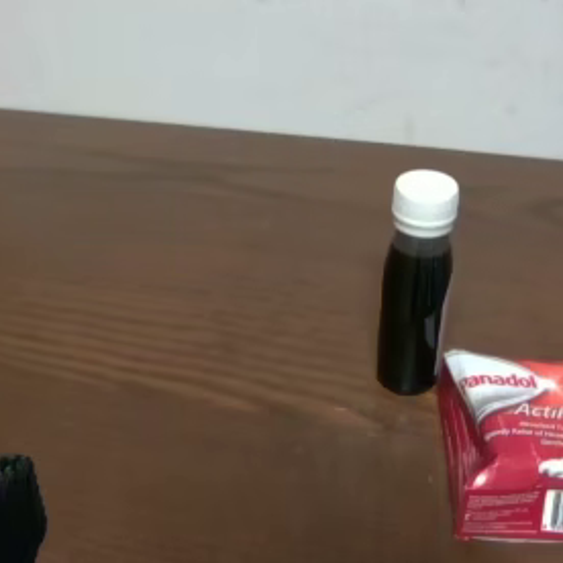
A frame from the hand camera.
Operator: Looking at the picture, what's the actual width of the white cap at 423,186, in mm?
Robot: The white cap at 423,186: about 29 mm.
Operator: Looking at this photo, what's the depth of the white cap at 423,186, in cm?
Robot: Depth: 30.2 cm.
